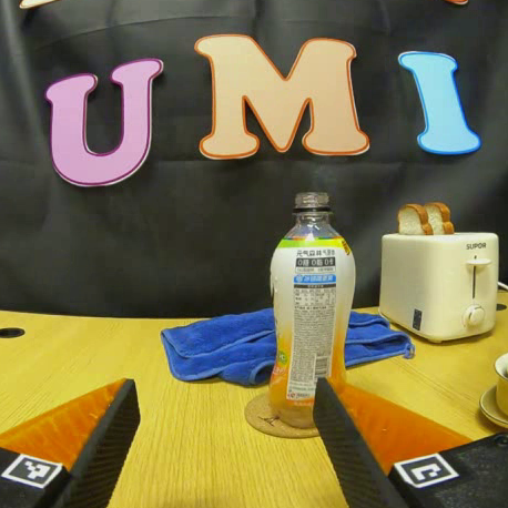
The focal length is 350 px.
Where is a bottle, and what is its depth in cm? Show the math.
Position in the image: (311, 265)
Edges: (273, 309), (350, 310)
Size in pixels = √((350 - 273)² + (310 - 309)²) = 77 px
Actual size ≈ 5.4 cm
Depth = focal length · actual size / size in pixels = 350 · 5.4 / 77 = 24.5 cm
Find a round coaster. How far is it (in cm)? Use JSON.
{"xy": [261, 418], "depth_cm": 26.0}
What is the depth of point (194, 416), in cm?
27.1
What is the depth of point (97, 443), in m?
0.086
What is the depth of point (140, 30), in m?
0.676
